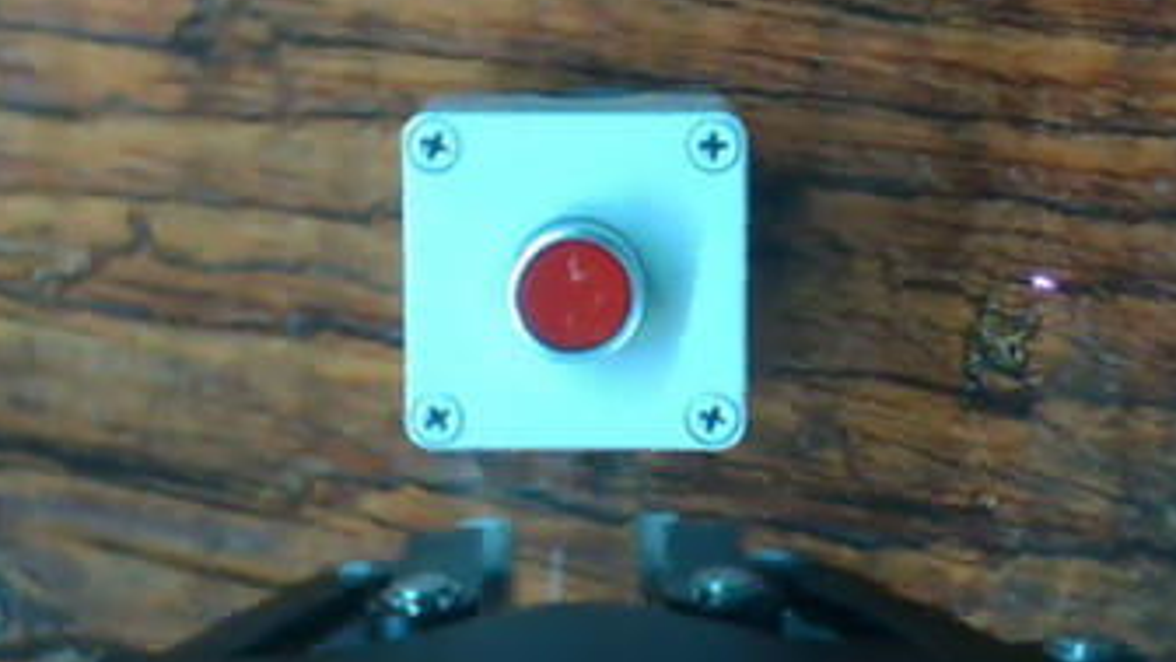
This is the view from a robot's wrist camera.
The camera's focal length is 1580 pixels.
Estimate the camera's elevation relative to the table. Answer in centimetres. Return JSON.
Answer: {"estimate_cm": 42}
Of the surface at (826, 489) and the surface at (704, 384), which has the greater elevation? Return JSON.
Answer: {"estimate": "surface at (704, 384)"}
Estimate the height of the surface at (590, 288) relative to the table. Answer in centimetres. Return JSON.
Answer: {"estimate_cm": 10}
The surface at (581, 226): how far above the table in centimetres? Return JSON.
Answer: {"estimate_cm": 9}
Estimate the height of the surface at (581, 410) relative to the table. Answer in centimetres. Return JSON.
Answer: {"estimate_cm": 8}
